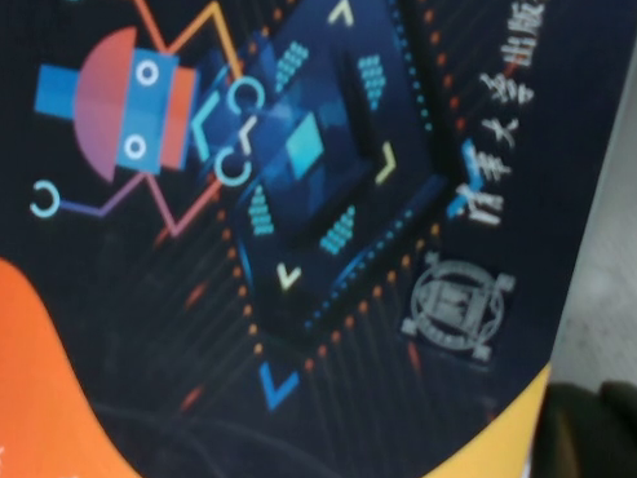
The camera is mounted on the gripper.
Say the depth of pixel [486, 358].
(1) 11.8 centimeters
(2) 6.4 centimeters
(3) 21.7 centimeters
(1) 11.8 centimeters

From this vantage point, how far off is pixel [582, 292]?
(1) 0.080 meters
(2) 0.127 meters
(2) 0.127 meters

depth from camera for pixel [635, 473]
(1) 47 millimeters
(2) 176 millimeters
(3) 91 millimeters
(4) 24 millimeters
(3) 91 millimeters

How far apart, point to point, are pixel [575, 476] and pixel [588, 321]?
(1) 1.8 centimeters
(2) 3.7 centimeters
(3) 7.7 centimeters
(2) 3.7 centimeters

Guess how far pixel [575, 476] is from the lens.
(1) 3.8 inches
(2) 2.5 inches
(1) 3.8 inches

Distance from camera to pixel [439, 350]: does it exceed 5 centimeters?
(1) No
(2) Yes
(2) Yes

